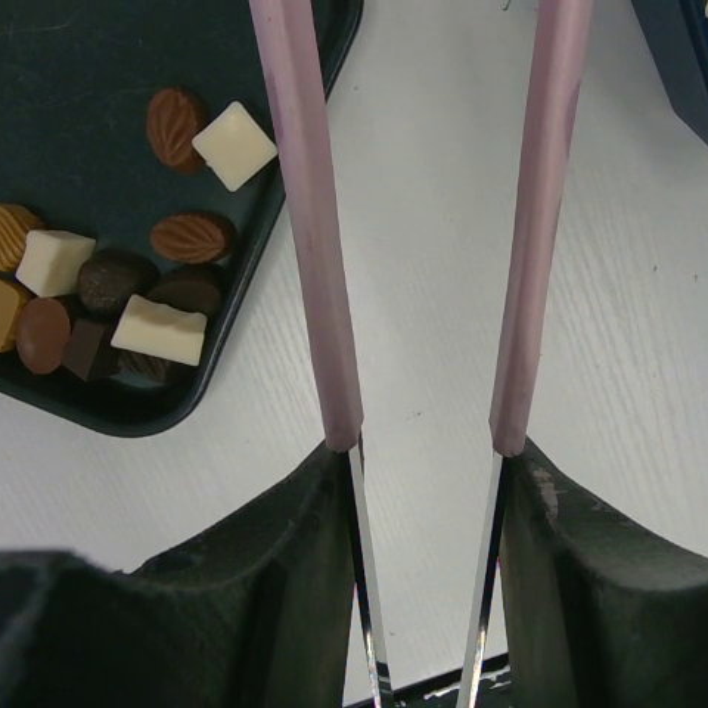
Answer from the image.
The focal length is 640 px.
Operator: Cutting the print down the middle and keeping only the right piece, would you still have most of the white square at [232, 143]?
Robot: no
Operator: After mirroring the image top-to-bottom, on which side of the gripper, right or left, would the white square sit?
Robot: left
